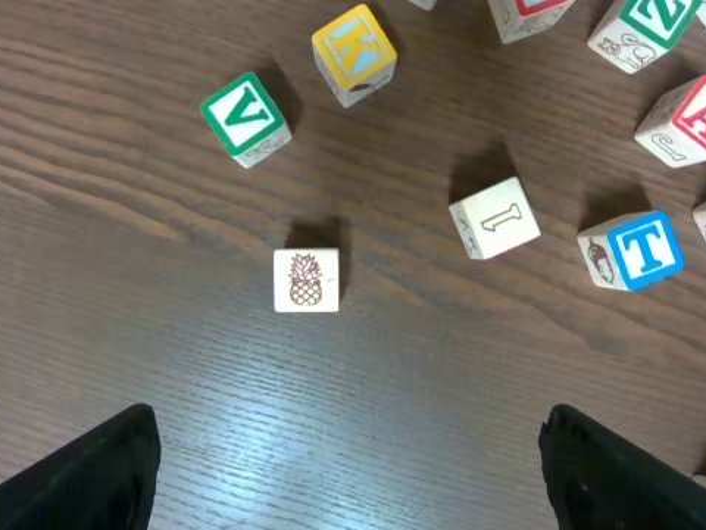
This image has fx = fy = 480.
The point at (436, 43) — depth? That's 0.253 meters.
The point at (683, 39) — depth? Its depth is about 0.254 meters.
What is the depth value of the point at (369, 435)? It's roughly 0.258 meters from the lens.
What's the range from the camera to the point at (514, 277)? About 0.256 meters.
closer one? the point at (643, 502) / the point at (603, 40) Looks like the point at (643, 502).
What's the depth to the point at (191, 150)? I'd estimate 0.253 meters.
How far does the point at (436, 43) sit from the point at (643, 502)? About 0.242 meters apart.
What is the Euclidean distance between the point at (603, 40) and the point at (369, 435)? Straight line: 0.238 meters.
